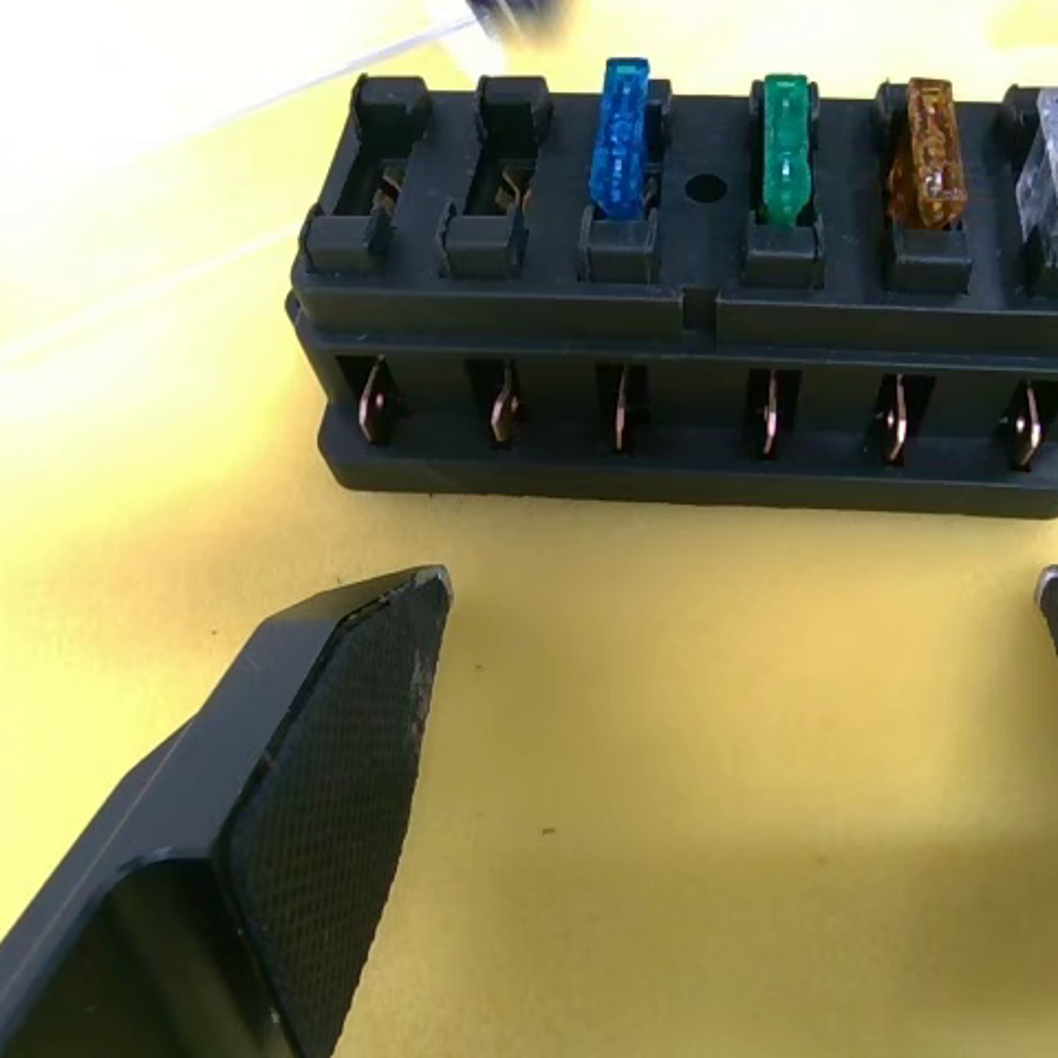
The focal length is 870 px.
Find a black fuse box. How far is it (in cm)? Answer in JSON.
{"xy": [508, 340], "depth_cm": 9.7}
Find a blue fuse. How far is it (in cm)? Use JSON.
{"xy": [620, 153], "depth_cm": 9.3}
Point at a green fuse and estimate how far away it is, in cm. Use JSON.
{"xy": [785, 89], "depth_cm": 9.6}
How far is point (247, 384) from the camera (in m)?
0.12
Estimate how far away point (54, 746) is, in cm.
9.9
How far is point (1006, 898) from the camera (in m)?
0.09
